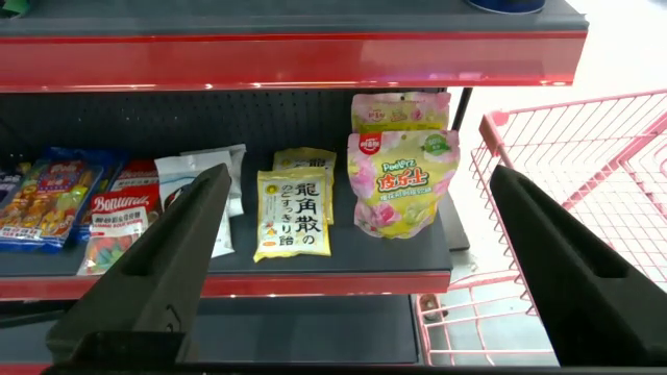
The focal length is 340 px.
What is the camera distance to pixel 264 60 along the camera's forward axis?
260 mm

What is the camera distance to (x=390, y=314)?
90.8 centimetres

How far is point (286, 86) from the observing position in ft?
0.876

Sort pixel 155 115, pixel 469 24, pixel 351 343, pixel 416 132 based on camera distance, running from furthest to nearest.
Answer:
pixel 351 343 → pixel 155 115 → pixel 416 132 → pixel 469 24

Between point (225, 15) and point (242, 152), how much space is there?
48.2 centimetres

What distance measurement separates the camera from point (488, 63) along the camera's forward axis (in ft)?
0.868

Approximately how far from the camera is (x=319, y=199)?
0.636 meters

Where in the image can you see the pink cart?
[564,166]

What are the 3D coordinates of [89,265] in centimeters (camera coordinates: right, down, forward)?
(-41.2, 13.0, 58.3)

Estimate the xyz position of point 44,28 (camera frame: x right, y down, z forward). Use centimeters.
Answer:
(-21.6, -12.1, 25.8)

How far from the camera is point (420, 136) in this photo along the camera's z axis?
20.37 inches

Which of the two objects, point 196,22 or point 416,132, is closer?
point 196,22

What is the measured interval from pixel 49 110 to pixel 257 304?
0.639 metres

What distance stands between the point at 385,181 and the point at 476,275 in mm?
757

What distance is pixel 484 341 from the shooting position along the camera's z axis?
1.003m

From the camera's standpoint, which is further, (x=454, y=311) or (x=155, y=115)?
(x=454, y=311)

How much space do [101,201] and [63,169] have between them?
14.6cm

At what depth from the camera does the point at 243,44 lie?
0.837 ft
